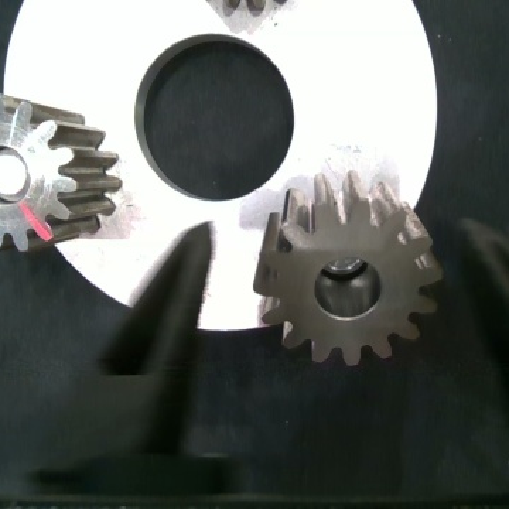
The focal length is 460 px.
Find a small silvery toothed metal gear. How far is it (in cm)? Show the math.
Position in the image: (26, 178)
Endpoints: (5, 246), (41, 105)
Size in pixels = √((41 − 5)² + (246 − 105)²) = 146 px
True size ≈ 4.0 cm
Distance = focal length × true size ÷ size in pixels = 460 × 4.0 ÷ 146 = 12.6 cm
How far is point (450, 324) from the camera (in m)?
0.156
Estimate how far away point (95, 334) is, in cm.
16.8
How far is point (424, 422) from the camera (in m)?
0.163
